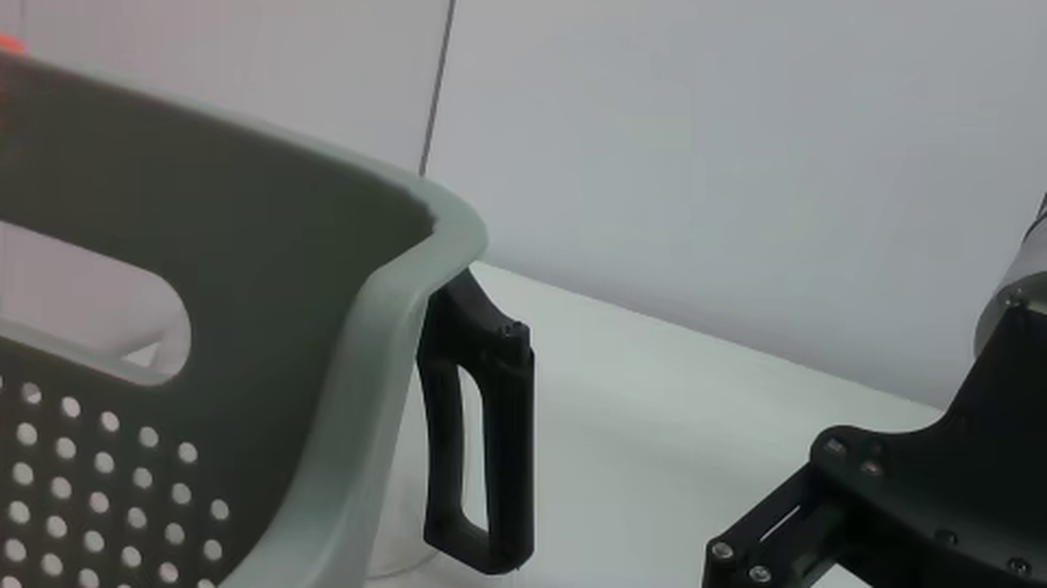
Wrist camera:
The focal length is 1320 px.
Which side of the image, left or right, is nearer to the grey-green perforated storage bin seen at [164, 539]? -> Left
Which way should the grey-green perforated storage bin seen at [164, 539] slide to reach the nearer side edge of the photo, left or right? -> Left
